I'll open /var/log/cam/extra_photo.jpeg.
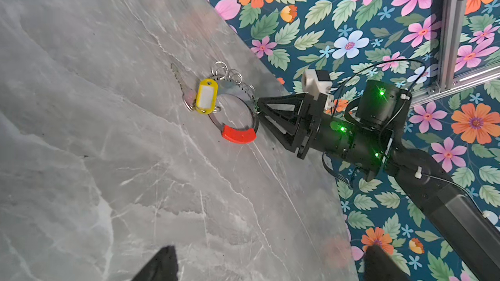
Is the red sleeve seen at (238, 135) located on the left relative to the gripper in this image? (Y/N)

Y

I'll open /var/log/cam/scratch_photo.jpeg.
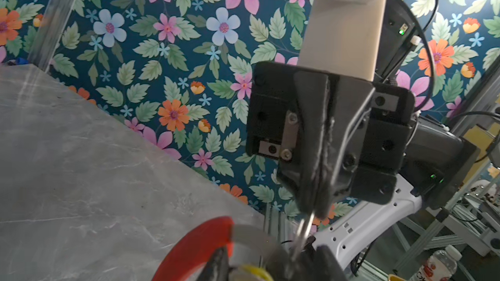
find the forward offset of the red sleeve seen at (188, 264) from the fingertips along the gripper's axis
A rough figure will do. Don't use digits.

one centimetre

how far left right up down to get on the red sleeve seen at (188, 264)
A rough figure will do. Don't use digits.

left three centimetres / down two centimetres

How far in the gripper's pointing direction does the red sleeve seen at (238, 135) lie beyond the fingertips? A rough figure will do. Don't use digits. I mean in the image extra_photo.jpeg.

twenty-five centimetres

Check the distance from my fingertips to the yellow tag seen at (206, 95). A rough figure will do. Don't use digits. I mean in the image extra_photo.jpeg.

twenty-four centimetres

